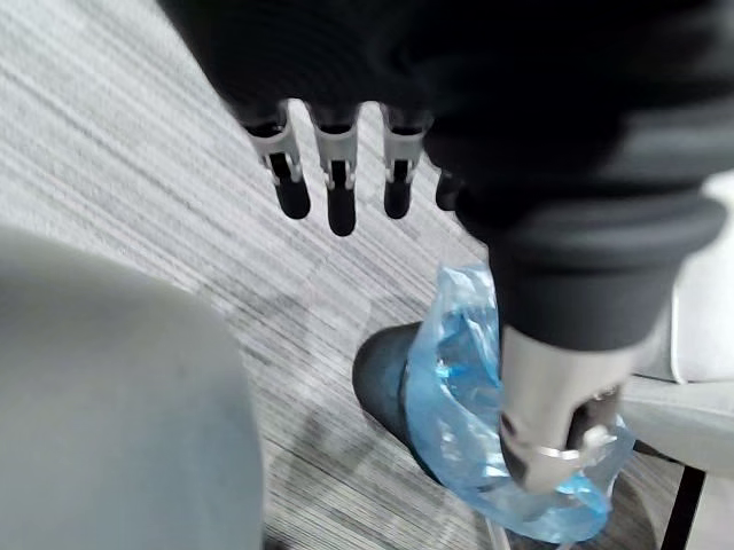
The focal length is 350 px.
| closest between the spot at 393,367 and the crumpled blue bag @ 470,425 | the crumpled blue bag @ 470,425 |
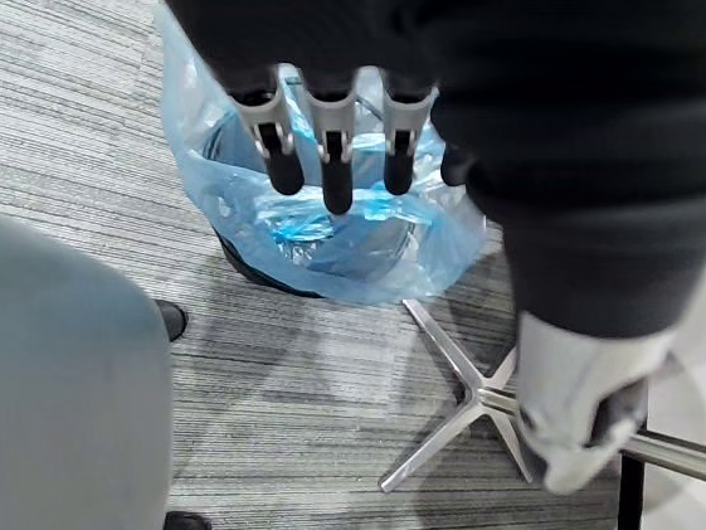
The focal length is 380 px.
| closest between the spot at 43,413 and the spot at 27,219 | the spot at 43,413 |
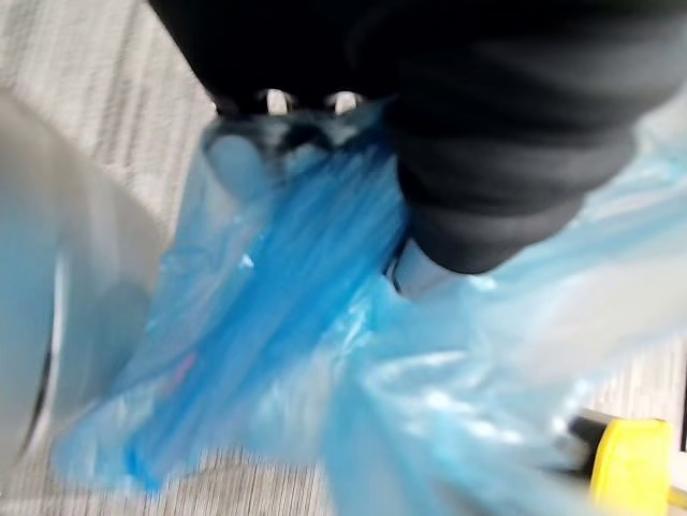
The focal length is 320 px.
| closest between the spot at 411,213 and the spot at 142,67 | the spot at 411,213 |
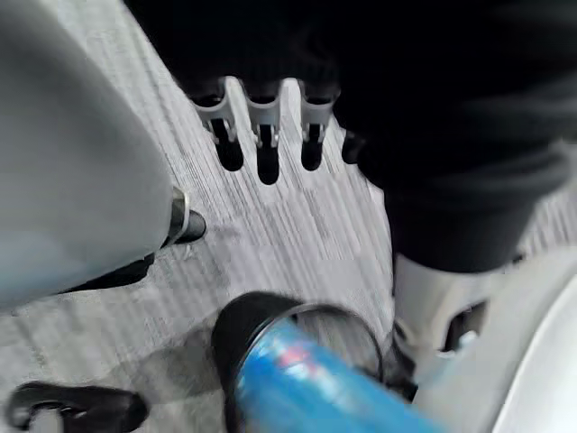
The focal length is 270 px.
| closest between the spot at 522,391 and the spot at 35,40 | the spot at 35,40 |
